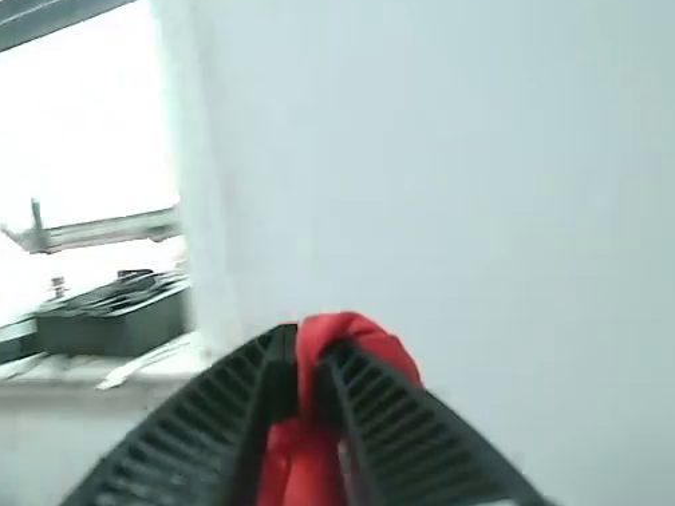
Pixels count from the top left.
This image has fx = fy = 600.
Input: Is the spot at pixel 339,67 more distant from the camera than 20 cm? Write 1 for yes and 0 for no.
Output: 1
Input: Please tell me whether the spot at pixel 393,110 or the spot at pixel 620,82 is farther from the camera.
Output: The spot at pixel 393,110.
Input: distance between the spot at pixel 393,110 and the plain wall panel @ 514,158? Answer in centimeters.
Output: Approximately 10.4 cm.
Input: So how far away from us is the spot at pixel 612,340 in this picture? Answer in centimeters.
Output: Approximately 44.8 cm.
Input: From where this photo was taken, how far away is the plain wall panel @ 514,158? Answer in centimeters.
Output: Approximately 45.2 cm.
Input: Along the viewing direction, how far away is the spot at pixel 559,190? Answer in centimeters.
Output: Approximately 44.4 cm.
Input: In this picture, how far from the camera is the spot at pixel 264,30? Answer in centimeters.
Output: Approximately 51.9 cm.
